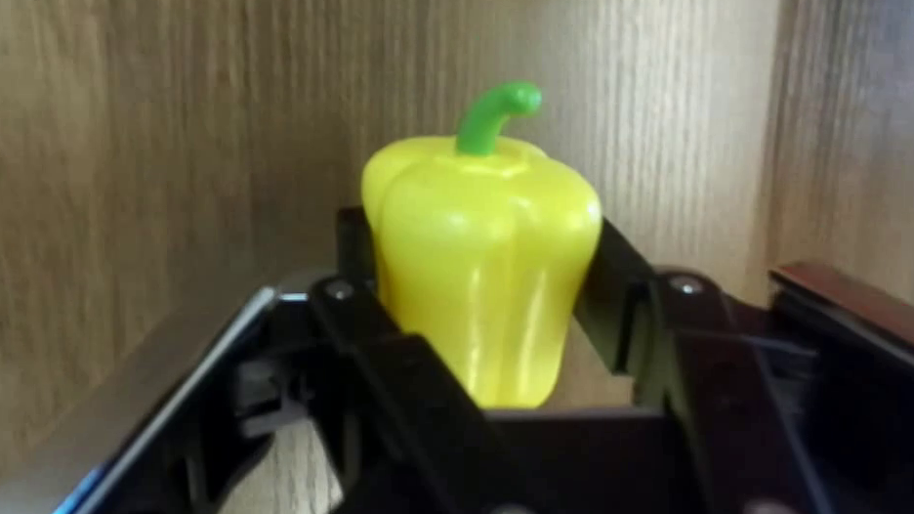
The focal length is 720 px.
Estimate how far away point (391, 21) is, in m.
0.185
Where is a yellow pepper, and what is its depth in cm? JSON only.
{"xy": [482, 210], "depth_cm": 14.5}
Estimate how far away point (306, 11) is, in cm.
17.7
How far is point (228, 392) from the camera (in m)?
0.107
